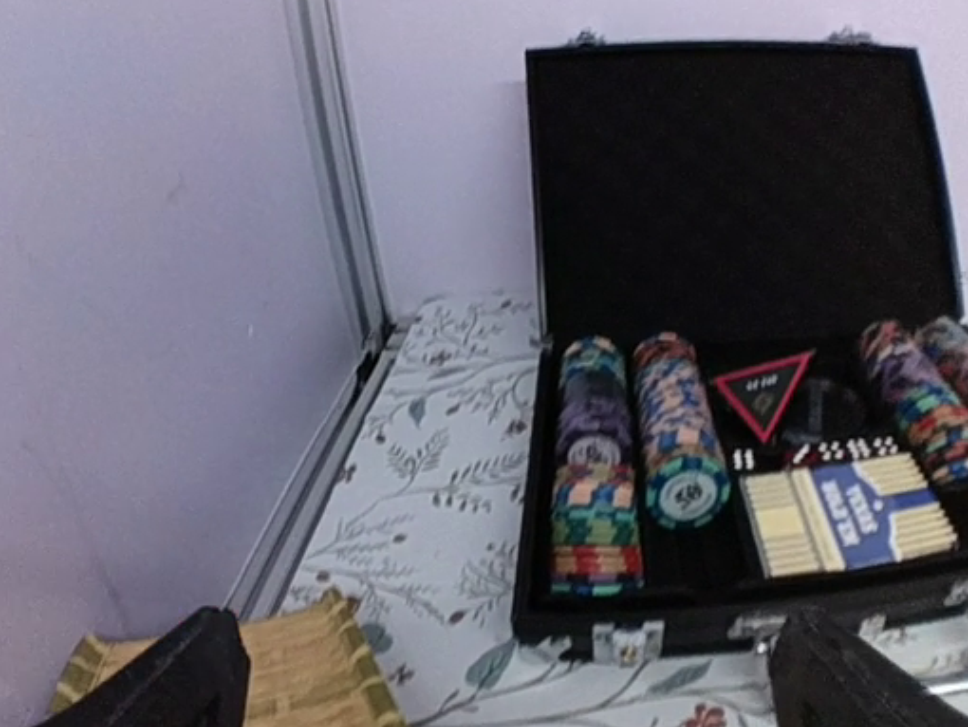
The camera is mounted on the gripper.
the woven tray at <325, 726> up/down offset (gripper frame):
12cm down
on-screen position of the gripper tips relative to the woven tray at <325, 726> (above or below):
above
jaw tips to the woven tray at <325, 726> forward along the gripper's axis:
5cm
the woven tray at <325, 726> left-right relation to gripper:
left
